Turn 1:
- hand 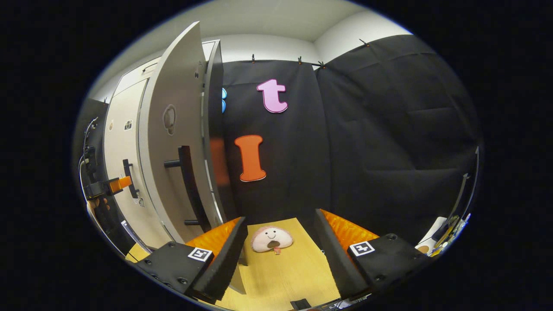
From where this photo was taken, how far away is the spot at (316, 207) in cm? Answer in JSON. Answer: {"value_cm": 37.7}
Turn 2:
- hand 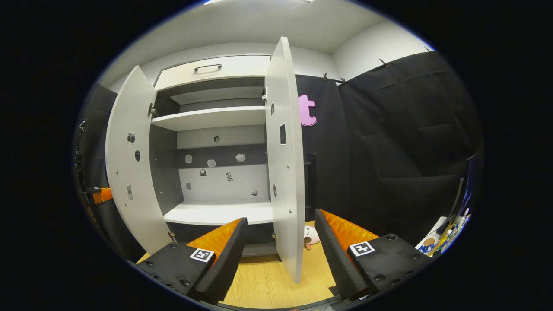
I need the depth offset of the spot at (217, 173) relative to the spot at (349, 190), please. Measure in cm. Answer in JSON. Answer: {"value_cm": -15.3}
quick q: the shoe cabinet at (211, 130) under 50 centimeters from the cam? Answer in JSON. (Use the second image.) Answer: {"value": true}
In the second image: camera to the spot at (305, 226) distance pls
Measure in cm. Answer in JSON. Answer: {"value_cm": 26.7}
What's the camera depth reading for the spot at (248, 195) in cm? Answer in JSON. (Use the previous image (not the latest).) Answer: {"value_cm": 33.7}
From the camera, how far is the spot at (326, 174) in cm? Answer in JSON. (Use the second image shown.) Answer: {"value_cm": 39.1}
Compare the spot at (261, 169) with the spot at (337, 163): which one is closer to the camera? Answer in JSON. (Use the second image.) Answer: {"value": "spot at (261, 169)"}
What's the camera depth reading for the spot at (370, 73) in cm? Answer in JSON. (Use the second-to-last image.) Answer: {"value_cm": 21.3}
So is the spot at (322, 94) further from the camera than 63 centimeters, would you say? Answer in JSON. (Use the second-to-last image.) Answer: {"value": false}
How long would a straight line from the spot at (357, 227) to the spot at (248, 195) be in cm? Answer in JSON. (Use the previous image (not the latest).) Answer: {"value_cm": 29.0}
